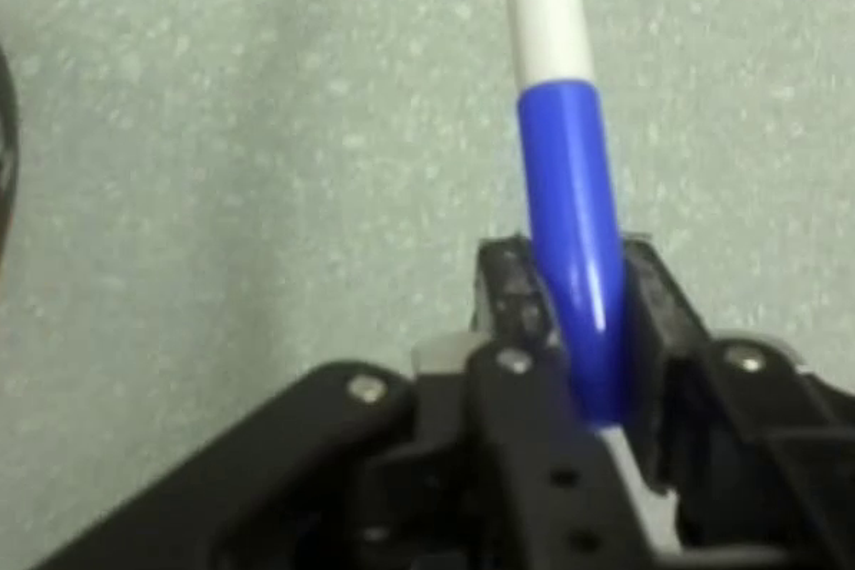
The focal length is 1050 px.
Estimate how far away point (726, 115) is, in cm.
30.6
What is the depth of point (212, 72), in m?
0.282
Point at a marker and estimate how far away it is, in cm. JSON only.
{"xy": [559, 102], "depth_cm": 16.1}
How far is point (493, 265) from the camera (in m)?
0.159
